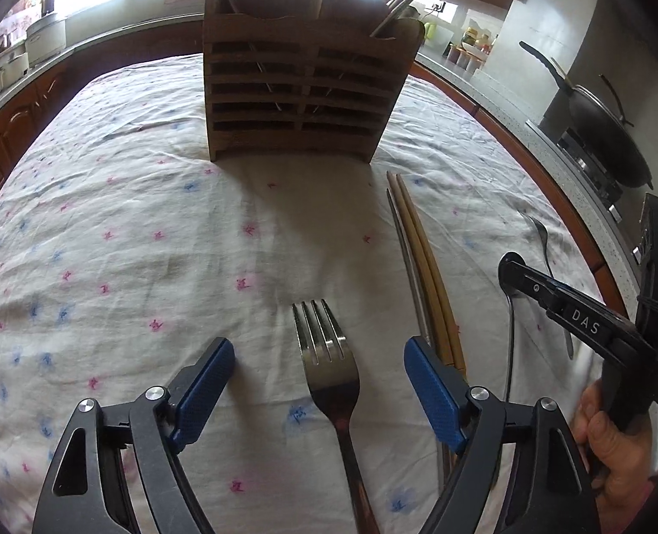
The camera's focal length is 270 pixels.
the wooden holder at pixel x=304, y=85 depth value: 15.2 cm
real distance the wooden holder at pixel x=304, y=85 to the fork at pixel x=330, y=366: 17.4 cm
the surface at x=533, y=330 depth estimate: 16.7 cm
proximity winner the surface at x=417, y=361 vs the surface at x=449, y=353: the surface at x=417, y=361
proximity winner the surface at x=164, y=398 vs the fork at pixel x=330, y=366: the surface at x=164, y=398
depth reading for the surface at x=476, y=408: 6.4 cm
